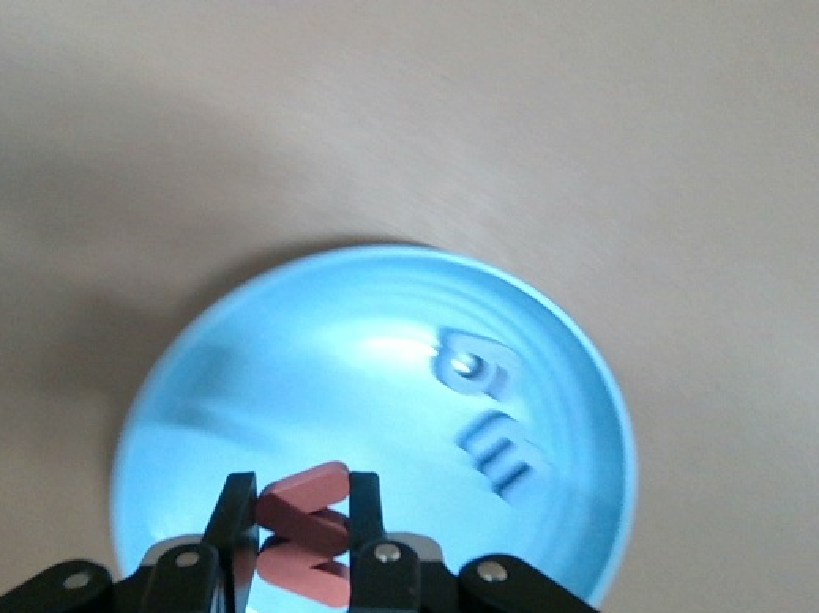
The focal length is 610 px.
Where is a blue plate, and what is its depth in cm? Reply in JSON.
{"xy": [414, 366], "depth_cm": 24.3}
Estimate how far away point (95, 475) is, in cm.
23.9
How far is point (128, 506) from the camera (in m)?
0.221
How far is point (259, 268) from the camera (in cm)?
23.4
